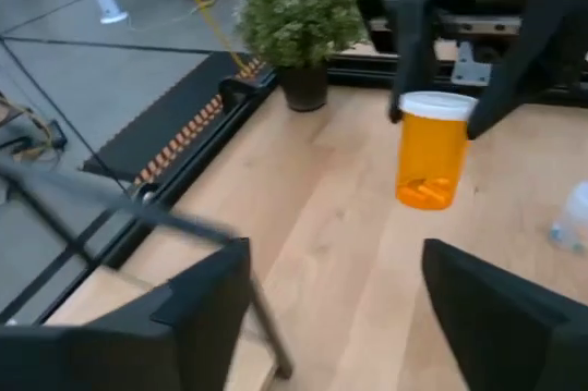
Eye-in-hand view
In a mirror-image copy of this picture, where would the potted plant be relative to the pale bottle at (583, 215): right or left?
(a) left
(b) right
Answer:
(b) right
Which direction, left or right as seen by the camera, moves the pale bottle at (583, 215) horizontally farther from the potted plant?
(a) right
(b) left
Answer:
(a) right
If a portrait-mode effect kept the foreground crisp and blurred the background, which of the potted plant or the orange bottle at (430, 150) would end up blurrier?
(a) the potted plant
(b) the orange bottle
Answer:
(a) the potted plant
If objects in the photo were listed from top to bottom, which of the orange bottle at (430, 150) or the pale bottle at (583, 215) would come earlier?
(a) the pale bottle
(b) the orange bottle
Answer:
(b) the orange bottle
Stretching a string straight from the camera to each, which of the orange bottle at (430, 150) or the potted plant needs less string?
(a) the potted plant
(b) the orange bottle
Answer:
(b) the orange bottle
Placing a thin print of this photo face up on a lightbox and looking down, which side would the orange bottle at (430, 150) appear on: left or right?
(a) right
(b) left
Answer:
(a) right
